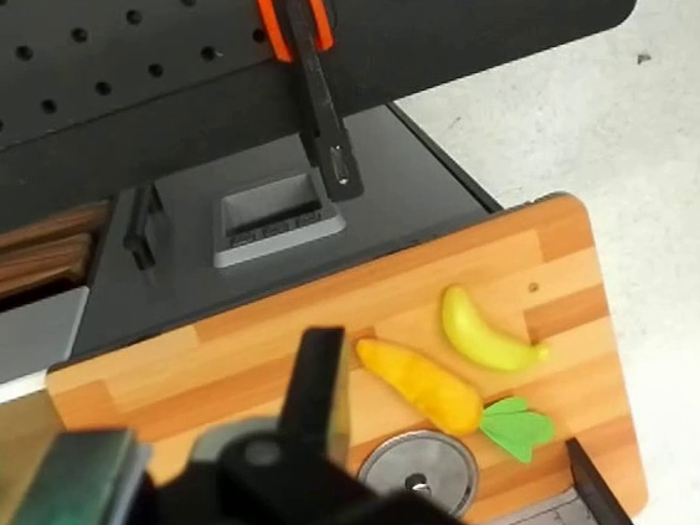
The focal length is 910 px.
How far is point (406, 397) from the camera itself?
656 millimetres

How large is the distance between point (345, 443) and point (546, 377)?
0.567 m

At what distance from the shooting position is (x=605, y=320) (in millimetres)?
680

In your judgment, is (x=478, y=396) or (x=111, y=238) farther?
(x=111, y=238)

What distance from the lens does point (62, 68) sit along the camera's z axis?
435mm

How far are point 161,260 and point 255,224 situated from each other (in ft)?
0.278

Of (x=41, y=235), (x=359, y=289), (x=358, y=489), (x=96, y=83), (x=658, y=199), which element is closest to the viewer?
(x=358, y=489)

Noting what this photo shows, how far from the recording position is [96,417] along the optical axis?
2.154 ft

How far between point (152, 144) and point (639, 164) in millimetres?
942

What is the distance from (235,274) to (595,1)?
361 mm

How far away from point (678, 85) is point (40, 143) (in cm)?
99.0

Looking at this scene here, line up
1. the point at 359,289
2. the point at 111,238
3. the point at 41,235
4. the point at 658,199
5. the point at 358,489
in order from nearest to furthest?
the point at 358,489
the point at 359,289
the point at 111,238
the point at 41,235
the point at 658,199

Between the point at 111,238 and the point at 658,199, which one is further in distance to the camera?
the point at 658,199

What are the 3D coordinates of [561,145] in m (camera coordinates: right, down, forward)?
(0.290, -0.160, 1.224)

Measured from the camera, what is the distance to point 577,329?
67.9 cm

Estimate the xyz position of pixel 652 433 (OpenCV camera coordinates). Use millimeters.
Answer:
(487, 277, 1431)

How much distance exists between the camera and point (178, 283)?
2.423ft

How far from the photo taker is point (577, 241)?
655 mm

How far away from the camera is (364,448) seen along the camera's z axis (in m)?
0.686

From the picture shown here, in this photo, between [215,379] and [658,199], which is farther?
[658,199]

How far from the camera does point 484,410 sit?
2.231ft

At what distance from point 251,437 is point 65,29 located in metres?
0.358

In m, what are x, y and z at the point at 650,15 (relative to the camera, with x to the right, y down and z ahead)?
(0.400, -0.329, 1.176)
